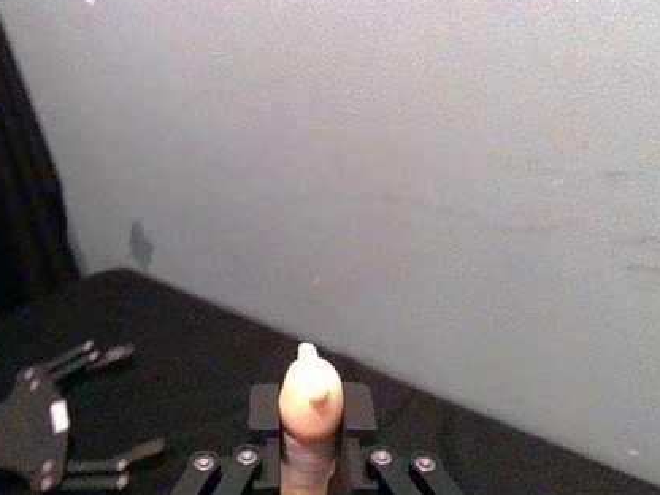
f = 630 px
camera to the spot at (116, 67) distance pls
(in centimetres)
68.9 cm.
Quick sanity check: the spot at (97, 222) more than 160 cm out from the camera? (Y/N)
N.
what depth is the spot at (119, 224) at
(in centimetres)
84.7 cm.
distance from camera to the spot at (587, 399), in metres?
0.462 m.
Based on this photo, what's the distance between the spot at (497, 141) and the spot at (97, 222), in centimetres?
65.4 cm.
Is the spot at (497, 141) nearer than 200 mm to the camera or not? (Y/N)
N.
